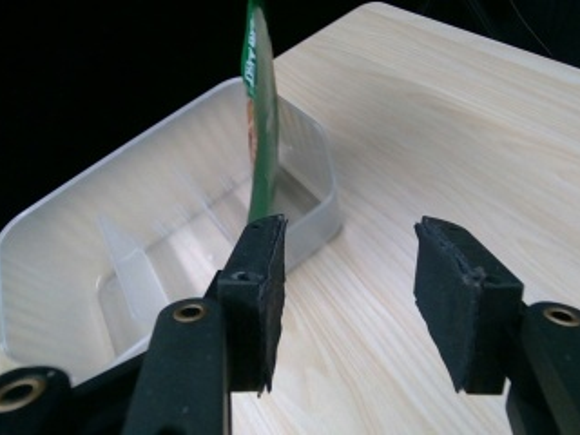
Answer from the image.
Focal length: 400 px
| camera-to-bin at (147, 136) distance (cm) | 33.4 |
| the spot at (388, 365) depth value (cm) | 24.8 |
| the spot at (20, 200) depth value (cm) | 92.5 |
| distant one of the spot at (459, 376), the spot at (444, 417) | spot at (444, 417) |
